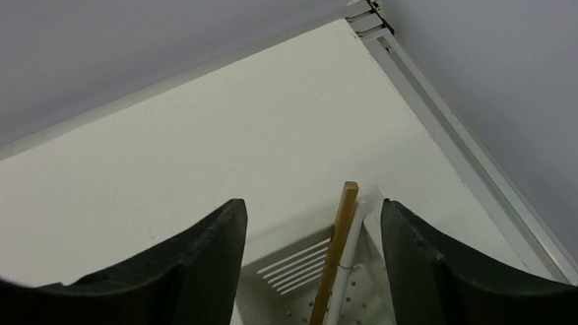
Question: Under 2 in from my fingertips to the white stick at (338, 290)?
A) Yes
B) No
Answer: B)

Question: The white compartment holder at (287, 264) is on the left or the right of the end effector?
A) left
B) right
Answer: A)

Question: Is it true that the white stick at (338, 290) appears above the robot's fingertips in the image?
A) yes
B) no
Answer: B)

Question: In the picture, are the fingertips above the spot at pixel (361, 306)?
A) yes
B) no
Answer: A)

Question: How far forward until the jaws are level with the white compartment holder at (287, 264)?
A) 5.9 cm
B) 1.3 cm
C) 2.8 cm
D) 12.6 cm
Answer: B)

